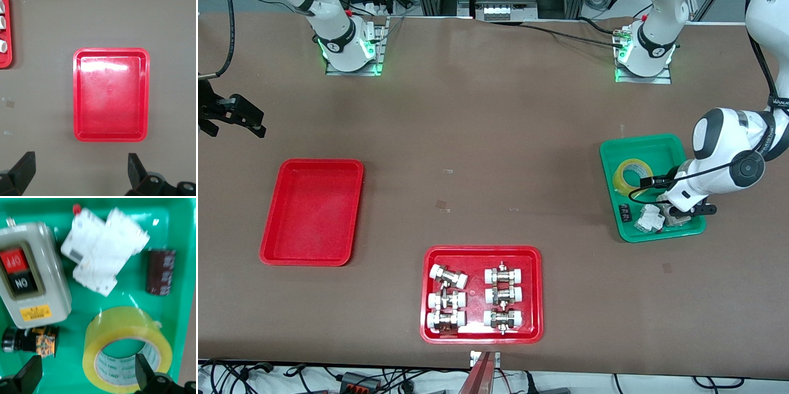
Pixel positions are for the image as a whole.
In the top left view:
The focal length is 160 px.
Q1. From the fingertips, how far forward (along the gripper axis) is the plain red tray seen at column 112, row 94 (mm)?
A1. 422 mm.

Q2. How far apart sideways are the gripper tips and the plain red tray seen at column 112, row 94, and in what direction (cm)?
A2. 8.2 cm to the right.

